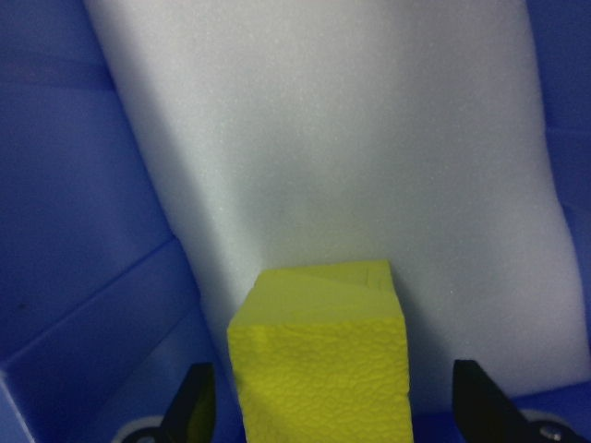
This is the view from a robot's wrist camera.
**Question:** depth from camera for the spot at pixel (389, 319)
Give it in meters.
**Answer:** Approximately 0.14m.

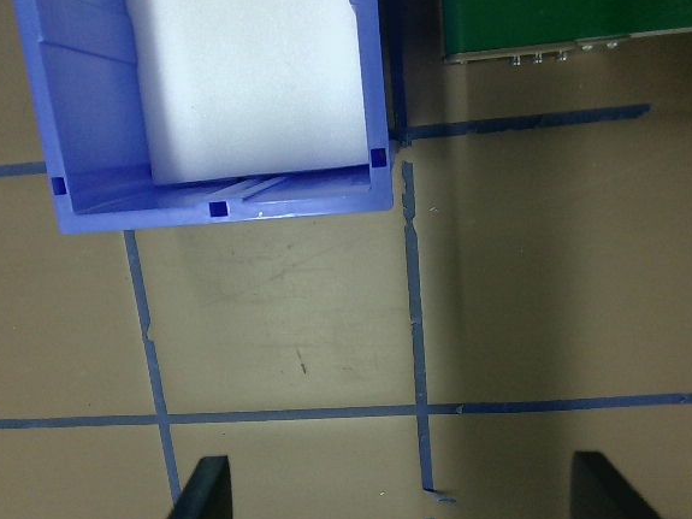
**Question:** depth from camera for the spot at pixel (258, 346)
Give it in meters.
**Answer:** Approximately 0.46m.

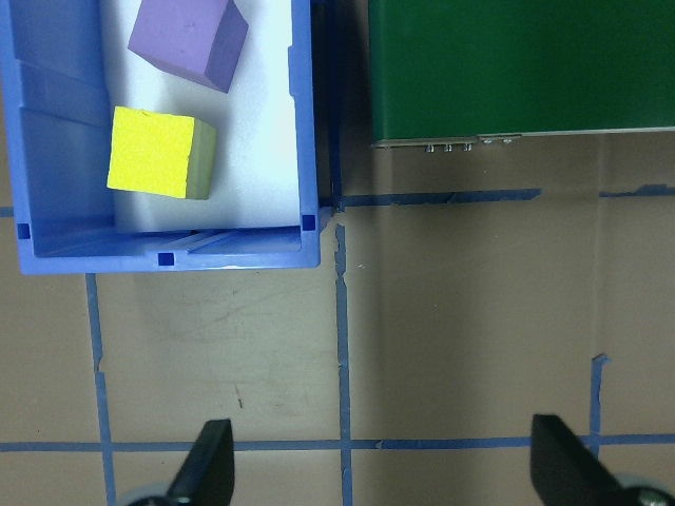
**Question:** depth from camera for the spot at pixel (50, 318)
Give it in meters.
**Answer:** Approximately 0.44m.

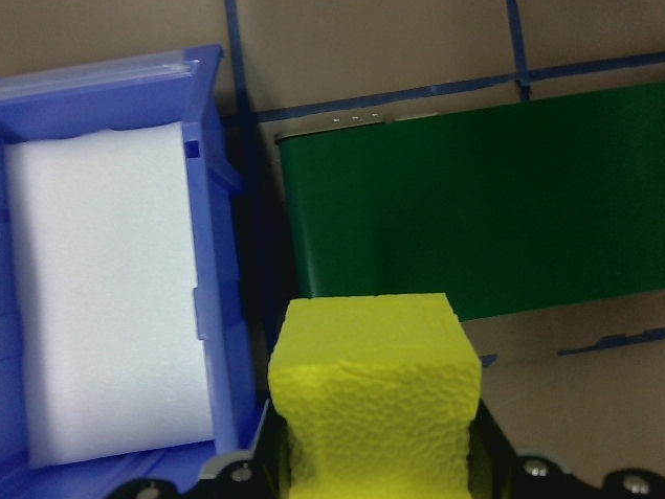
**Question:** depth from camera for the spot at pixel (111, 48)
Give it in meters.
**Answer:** Approximately 0.42m.

